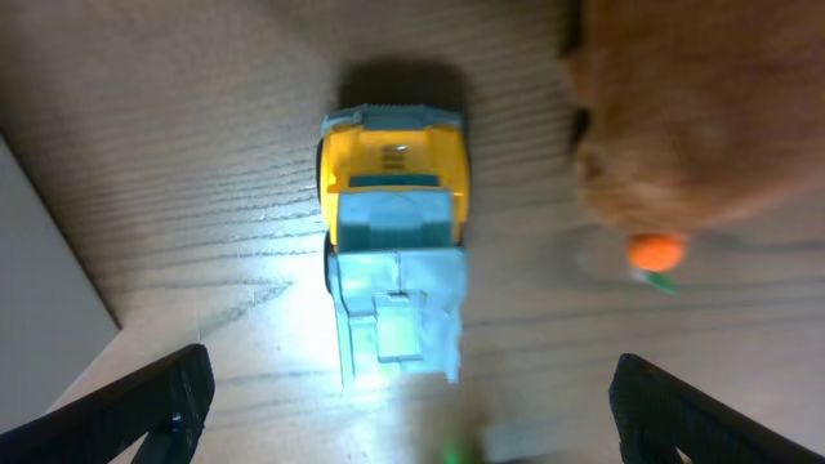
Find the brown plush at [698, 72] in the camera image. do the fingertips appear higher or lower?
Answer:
lower
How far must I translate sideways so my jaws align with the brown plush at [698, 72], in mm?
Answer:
right 85
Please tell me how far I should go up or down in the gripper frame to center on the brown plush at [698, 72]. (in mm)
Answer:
up 63
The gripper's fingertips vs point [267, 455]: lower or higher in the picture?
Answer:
higher
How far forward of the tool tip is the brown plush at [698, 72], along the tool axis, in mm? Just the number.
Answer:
59
